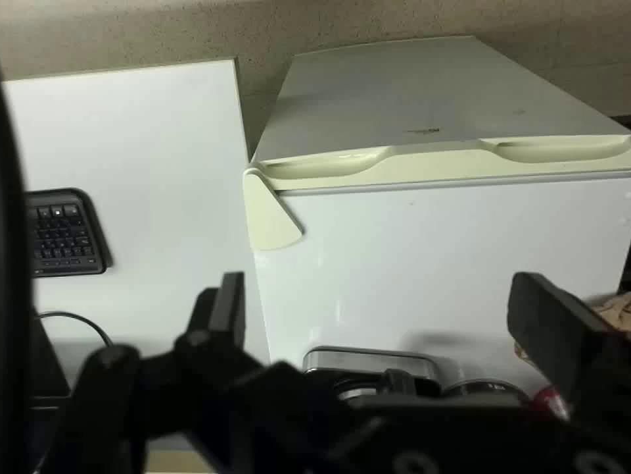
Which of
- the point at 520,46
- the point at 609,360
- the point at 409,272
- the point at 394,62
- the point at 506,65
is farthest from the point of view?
the point at 520,46

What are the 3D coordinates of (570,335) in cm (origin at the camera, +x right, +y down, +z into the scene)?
(6.8, 2.6, 13.3)

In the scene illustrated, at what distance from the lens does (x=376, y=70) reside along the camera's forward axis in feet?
3.362

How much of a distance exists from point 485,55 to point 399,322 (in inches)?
25.27

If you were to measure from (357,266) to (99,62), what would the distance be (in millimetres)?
1083

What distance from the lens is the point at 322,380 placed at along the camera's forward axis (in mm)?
717

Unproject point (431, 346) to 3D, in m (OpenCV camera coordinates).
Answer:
(0.174, 0.166, 0.739)

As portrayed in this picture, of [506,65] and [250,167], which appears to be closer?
[250,167]

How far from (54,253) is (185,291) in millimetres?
246

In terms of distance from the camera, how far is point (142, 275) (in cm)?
88.7

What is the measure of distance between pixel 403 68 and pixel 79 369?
3.087 feet

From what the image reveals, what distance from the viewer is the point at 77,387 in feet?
0.308

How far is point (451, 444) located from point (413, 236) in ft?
1.896

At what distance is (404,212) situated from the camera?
0.637 meters

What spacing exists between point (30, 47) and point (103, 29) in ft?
0.748

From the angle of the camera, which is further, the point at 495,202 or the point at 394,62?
the point at 394,62

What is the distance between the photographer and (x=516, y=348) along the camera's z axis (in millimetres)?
717

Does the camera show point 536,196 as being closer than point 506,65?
Yes

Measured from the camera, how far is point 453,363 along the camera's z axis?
0.750 meters

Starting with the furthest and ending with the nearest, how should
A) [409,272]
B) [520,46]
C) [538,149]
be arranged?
[520,46] → [409,272] → [538,149]

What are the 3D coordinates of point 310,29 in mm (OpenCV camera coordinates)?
(-14, -545, 1271)

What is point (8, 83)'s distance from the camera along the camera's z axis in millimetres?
726

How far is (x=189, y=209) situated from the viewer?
0.812 m
